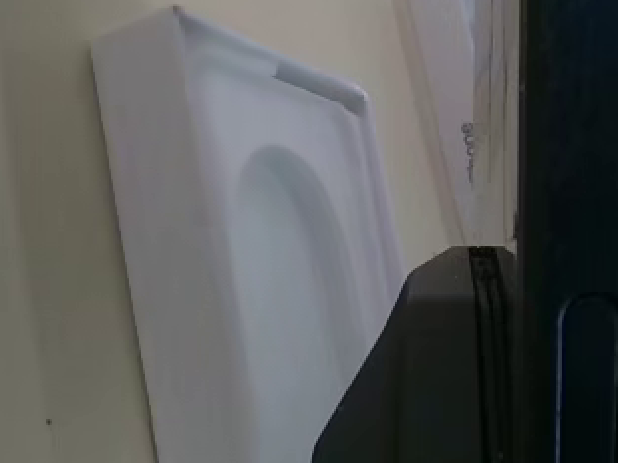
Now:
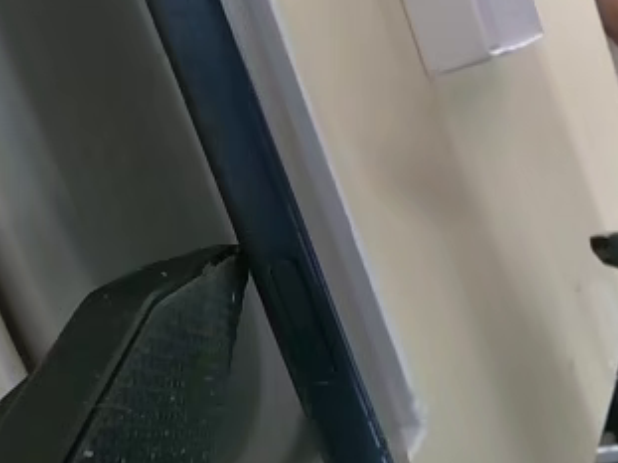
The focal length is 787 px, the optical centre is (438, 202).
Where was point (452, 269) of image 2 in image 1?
out of view
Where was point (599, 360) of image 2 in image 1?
out of view
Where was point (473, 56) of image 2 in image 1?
hidden
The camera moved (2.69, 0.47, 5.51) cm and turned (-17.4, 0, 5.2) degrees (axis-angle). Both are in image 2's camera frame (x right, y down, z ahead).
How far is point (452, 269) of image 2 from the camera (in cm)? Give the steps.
Same point in image 1: out of view, so can't triangulate
Estimated depth ≈ 28.1 cm
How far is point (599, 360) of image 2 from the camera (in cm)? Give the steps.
Same point in image 1: out of view, so can't triangulate
Estimated depth ≈ 41.1 cm
